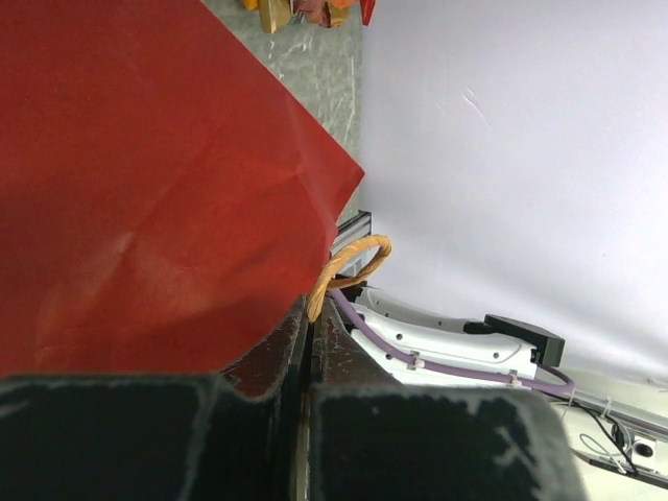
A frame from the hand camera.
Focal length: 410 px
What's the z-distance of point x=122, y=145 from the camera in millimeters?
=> 168
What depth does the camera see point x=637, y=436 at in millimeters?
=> 773
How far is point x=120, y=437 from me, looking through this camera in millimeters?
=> 31
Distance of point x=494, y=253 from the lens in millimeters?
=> 842
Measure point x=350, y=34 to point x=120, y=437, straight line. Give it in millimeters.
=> 786
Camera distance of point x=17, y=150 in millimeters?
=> 148
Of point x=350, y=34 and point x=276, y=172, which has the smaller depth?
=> point x=276, y=172
